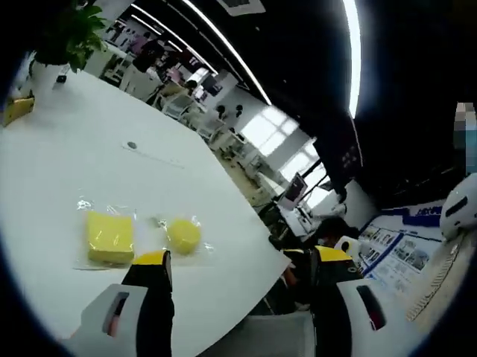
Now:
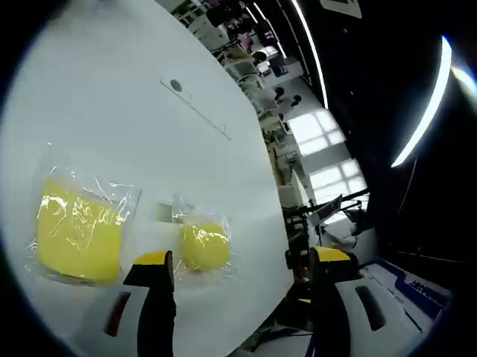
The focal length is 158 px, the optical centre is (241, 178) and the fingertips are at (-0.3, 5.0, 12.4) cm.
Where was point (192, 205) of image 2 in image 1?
[171, 215]
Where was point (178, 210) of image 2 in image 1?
[162, 219]
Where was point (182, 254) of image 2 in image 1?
[171, 246]
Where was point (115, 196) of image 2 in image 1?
[124, 215]
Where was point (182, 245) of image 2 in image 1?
[169, 240]
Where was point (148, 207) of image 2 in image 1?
[142, 220]
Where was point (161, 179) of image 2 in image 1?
[146, 204]
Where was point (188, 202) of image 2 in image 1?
[168, 214]
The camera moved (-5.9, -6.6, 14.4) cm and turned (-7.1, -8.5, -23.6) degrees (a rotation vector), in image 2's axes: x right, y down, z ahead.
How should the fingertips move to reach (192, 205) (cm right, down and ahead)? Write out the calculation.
Same point in image 1: (171, 215)
Lens distortion: small
Without the rotation = (171, 215) rotated by (7.1, 8.5, 23.6) degrees = (193, 170)
Parallax in y = 170 - 205 = -35 px
Pixels from centre = 170 - 178 = -8 px
Depth = (focal length * move down - pixels from centre * move ahead) / parallax = (158 * (-6.6) - (-8) * 14.4) / (-35) = (-1042.8 - (-115.2)) / (-35) = -927.6 / (-35) = 26.5 cm
Right of the camera ≈ -8.5 cm
Down from the camera ≈ 4.8 cm
From the fingertips = (right, down, depth) - fingertips = (-8.5, 4.8, 26.5) - (-0.3, 5.0, 12.4) = (-8.2, -0.2, 14.1) cm
Between the fingers? no
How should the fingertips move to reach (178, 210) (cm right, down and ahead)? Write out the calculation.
Same point in image 1: (162, 219)
Lens distortion: large, but it has little effect on this depth
Without the rotation = (162, 219) rotated by (7.1, 8.5, 23.6) degrees = (185, 170)
Parallax in y = 170 - 210 = -40 px
Pixels from centre = 170 - 178 = -8 px
Depth = (focal length * move down - pixels from centre * move ahead) / parallax = (158 * (-6.6) - (-8) * 14.4) / (-40) = (-1042.8 - (-115.2)) / (-40) = -927.6 / (-40) = 23.2 cm
Right of the camera ≈ -9.9 cm
Down from the camera ≈ 4.9 cm
From the fingertips = (right, down, depth) - fingertips = (-9.9, 4.9, 23.2) - (-0.3, 5.0, 12.4) = (-9.6, -0.1, 10.8) cm
Between the fingers? no
